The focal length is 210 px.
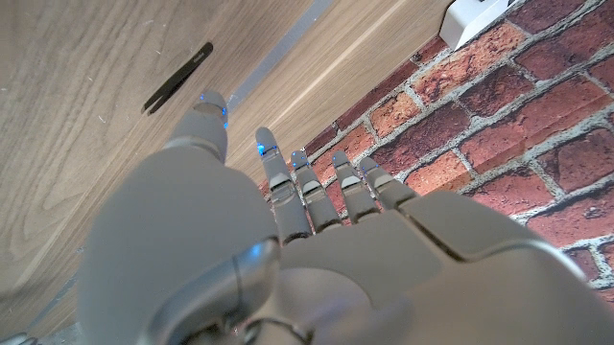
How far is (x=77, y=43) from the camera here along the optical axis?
14.2 cm

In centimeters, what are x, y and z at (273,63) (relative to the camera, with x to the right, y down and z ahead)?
(-3.3, -12.2, 24.8)

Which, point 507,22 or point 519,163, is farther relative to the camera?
point 507,22

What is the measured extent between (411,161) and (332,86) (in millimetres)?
184

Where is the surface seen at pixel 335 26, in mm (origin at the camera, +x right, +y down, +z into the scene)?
(39, -164, 250)

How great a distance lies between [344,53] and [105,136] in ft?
0.975

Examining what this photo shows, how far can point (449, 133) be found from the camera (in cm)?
36.1

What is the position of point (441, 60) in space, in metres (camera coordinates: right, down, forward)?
(0.259, -0.200, 0.396)

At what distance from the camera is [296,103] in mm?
342

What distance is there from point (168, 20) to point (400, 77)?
1.344 ft

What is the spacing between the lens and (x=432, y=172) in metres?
0.363

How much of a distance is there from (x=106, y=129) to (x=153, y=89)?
6.1 cm

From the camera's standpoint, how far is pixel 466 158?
13.51 inches

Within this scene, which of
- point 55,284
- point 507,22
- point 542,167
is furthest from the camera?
point 55,284

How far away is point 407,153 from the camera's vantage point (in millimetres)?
386

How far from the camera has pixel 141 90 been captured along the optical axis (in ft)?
0.626

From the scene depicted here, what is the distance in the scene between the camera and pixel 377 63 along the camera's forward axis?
14.84 inches

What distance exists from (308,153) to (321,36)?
274mm

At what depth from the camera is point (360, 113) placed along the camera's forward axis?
1.501ft

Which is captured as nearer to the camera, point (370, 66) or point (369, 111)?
point (370, 66)

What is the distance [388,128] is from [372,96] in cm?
8.4

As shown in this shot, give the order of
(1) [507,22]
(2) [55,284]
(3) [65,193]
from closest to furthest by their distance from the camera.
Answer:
(3) [65,193]
(1) [507,22]
(2) [55,284]

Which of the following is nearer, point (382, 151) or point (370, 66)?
point (370, 66)
